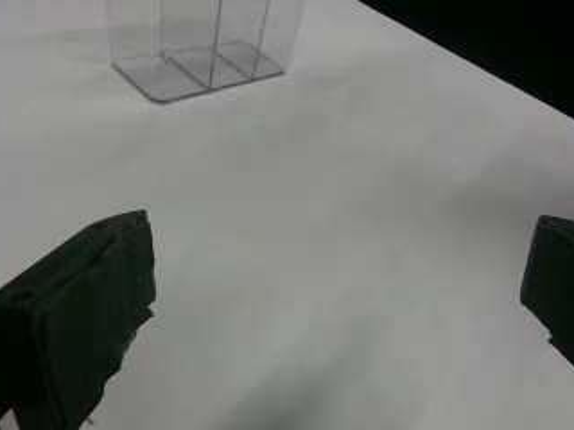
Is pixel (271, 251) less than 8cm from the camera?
No.
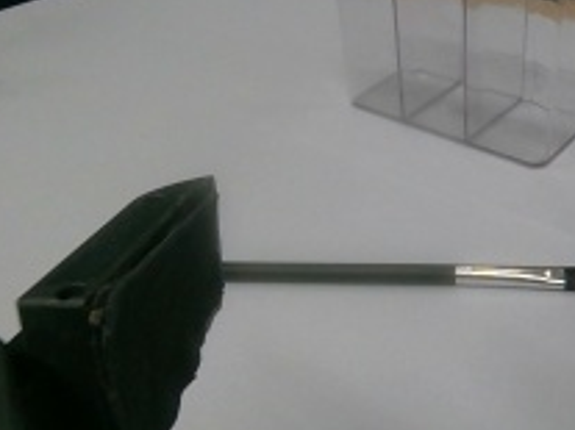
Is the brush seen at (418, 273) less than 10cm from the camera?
No.
